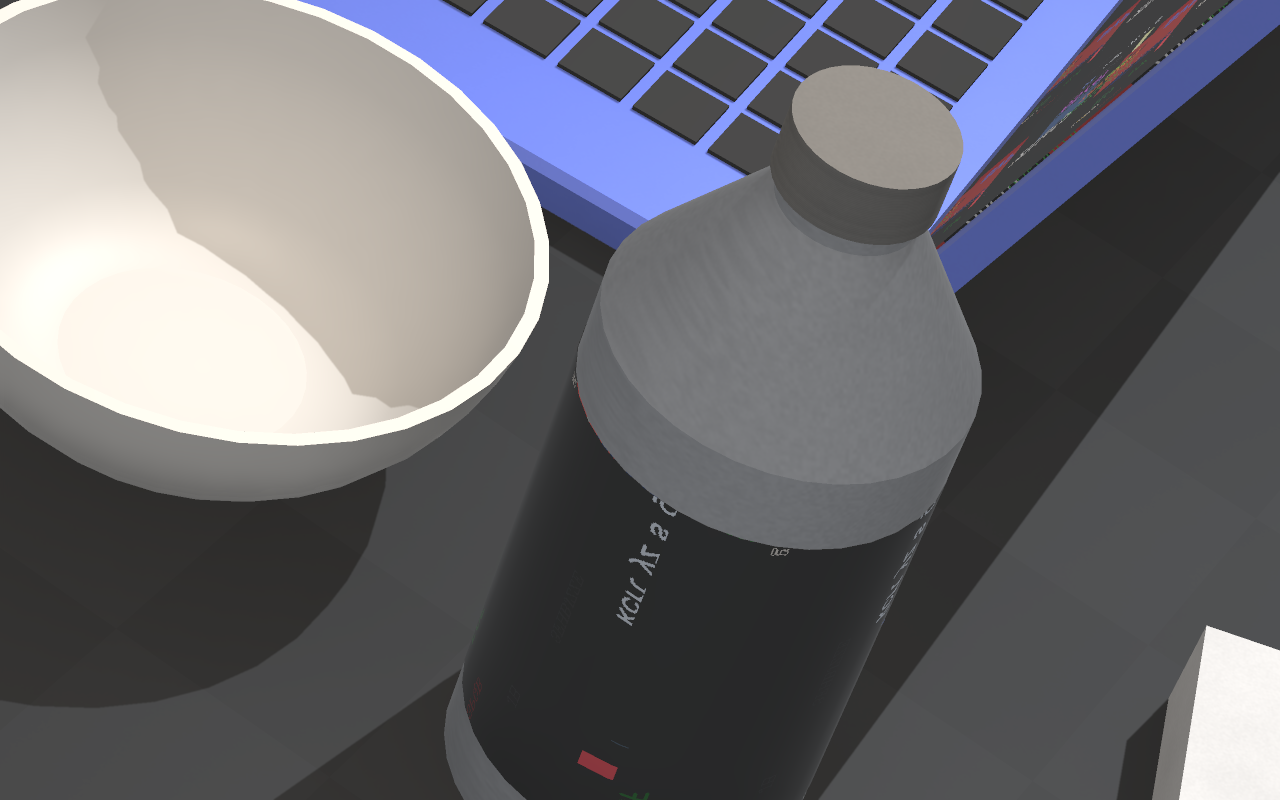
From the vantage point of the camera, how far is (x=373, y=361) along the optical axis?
960mm

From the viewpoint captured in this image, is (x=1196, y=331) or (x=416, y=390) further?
(x=1196, y=331)

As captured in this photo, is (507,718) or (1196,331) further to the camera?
(1196,331)

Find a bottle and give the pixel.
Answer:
[731, 474]

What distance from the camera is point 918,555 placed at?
3.196 ft

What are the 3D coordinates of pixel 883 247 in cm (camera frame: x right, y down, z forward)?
(4.1, -2.6, 80.3)

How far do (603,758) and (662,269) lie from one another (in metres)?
0.098

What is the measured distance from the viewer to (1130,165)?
1080mm

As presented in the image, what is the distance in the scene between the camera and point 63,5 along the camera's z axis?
952mm

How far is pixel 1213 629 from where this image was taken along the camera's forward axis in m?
0.949

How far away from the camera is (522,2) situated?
41.05 inches

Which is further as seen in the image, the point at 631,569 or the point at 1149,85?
the point at 1149,85

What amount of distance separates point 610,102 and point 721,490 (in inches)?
9.03

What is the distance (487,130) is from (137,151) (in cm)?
7.3

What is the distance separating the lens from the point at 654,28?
3.440ft

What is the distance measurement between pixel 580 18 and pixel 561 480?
225 mm

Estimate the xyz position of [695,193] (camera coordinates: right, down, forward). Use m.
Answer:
(0.012, -0.044, 1.015)

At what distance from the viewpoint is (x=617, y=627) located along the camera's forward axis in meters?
0.844
